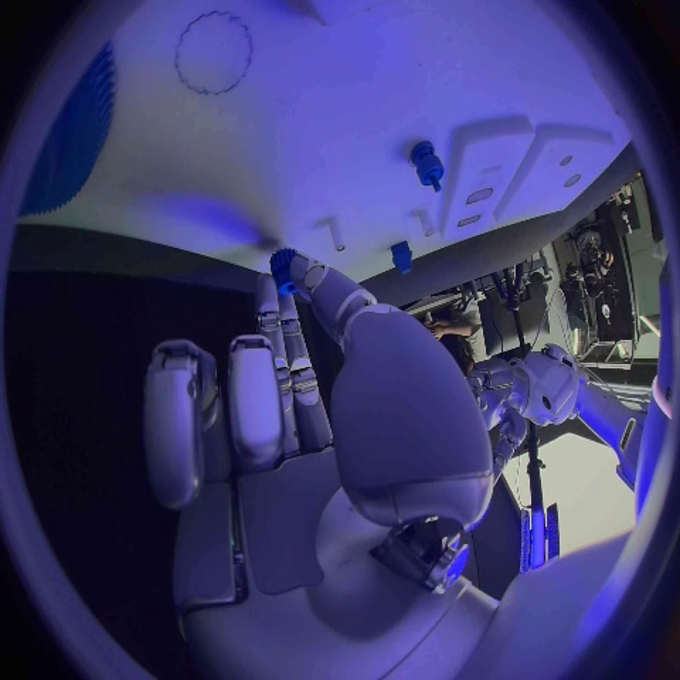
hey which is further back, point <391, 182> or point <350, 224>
point <350, 224>

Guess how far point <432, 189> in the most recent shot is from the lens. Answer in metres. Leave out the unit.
0.108

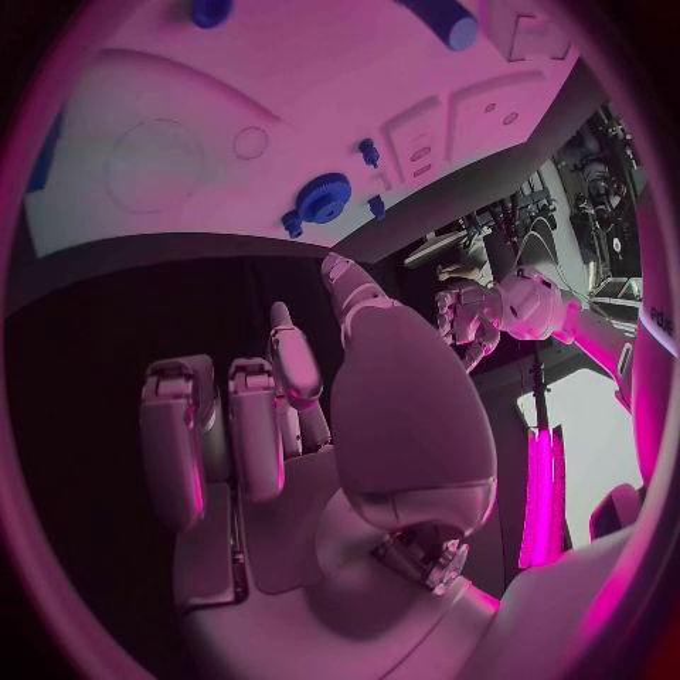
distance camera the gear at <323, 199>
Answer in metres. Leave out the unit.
0.169

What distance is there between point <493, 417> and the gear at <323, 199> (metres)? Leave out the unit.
2.571

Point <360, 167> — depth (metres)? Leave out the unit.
0.165

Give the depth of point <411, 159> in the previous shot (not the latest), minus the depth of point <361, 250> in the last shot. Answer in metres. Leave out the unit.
-0.404

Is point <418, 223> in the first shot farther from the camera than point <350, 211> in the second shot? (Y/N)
N

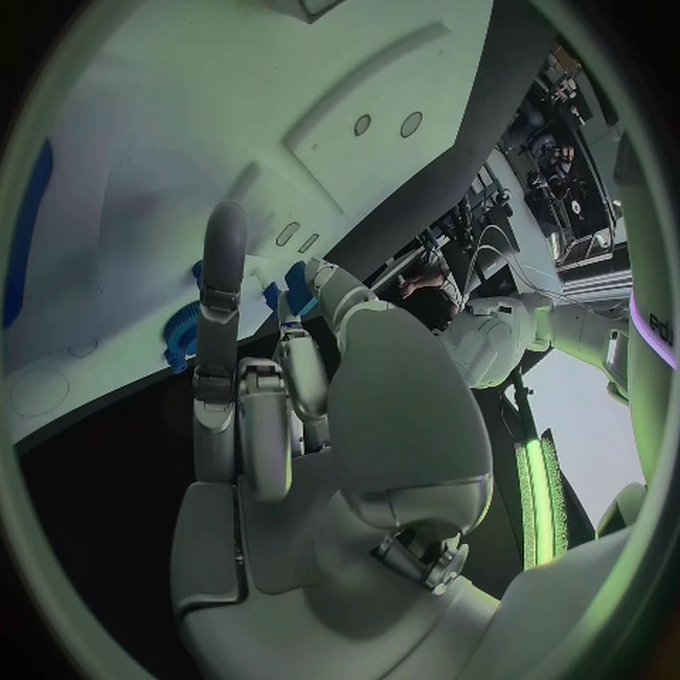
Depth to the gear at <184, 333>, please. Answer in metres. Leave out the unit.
0.138

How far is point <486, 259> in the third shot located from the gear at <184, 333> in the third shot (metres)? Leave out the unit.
1.504

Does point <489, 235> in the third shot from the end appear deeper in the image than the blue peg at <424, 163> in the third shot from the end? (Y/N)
Y

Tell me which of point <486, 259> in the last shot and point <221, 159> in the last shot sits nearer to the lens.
point <221, 159> in the last shot

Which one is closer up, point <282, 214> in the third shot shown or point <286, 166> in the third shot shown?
point <286, 166> in the third shot shown

